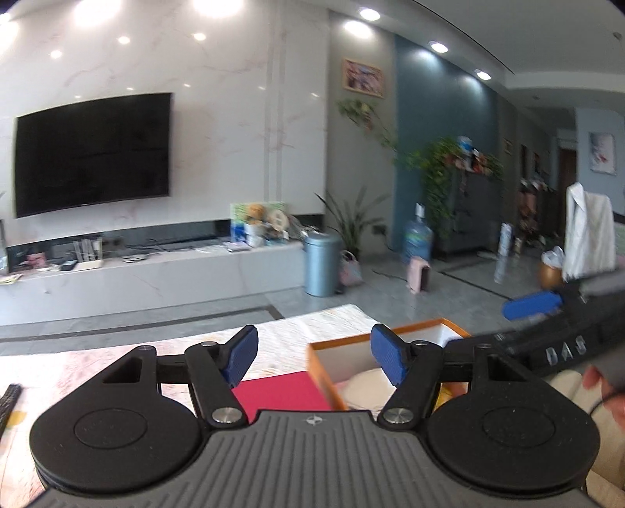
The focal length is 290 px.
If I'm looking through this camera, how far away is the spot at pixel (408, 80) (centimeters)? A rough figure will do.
~231 cm
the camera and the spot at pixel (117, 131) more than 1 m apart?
Yes
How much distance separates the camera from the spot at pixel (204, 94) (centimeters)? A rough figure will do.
~161 cm
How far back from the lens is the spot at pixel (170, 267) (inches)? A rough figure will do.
~63 in
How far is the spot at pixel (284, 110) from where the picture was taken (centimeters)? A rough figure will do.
~190 cm
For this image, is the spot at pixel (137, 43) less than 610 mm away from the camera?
No
